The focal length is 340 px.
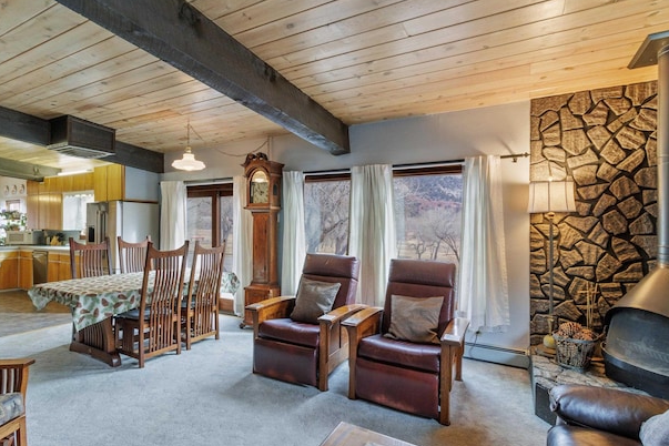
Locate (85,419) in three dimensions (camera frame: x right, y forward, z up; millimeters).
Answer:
(-1603, 2172, -1271)

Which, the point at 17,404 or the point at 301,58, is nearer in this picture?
the point at 17,404

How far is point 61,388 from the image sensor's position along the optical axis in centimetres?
257

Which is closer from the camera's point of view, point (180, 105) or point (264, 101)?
point (264, 101)

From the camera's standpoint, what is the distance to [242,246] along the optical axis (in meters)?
4.60

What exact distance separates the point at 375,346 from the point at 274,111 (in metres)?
1.87

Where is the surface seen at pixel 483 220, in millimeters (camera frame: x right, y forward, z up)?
(1403, 3206, 25)

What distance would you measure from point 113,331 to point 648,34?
4.55 m

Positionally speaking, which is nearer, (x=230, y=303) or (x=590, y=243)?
(x=590, y=243)

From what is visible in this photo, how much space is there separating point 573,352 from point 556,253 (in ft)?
2.97

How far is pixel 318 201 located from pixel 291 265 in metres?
0.87

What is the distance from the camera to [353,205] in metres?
3.77

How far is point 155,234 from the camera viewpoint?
17.7 feet

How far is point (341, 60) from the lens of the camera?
233cm

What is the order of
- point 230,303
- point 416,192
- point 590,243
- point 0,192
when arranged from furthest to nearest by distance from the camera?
point 0,192 > point 230,303 > point 416,192 > point 590,243

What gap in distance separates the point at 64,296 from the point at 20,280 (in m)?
4.88

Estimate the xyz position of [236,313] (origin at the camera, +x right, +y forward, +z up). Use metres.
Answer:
(-1.34, 4.64, -1.24)

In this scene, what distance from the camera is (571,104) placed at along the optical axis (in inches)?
117

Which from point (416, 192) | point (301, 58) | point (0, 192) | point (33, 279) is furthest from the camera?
point (0, 192)

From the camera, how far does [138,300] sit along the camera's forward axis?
118 inches

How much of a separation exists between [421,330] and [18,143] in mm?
5653

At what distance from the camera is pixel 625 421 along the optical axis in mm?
1361

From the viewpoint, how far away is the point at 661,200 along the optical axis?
2.19 metres
